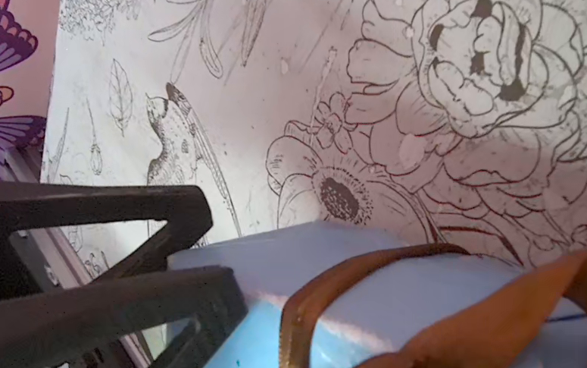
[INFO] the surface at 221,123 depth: 28.5cm
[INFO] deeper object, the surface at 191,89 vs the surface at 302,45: the surface at 191,89
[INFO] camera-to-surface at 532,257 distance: 16.3cm
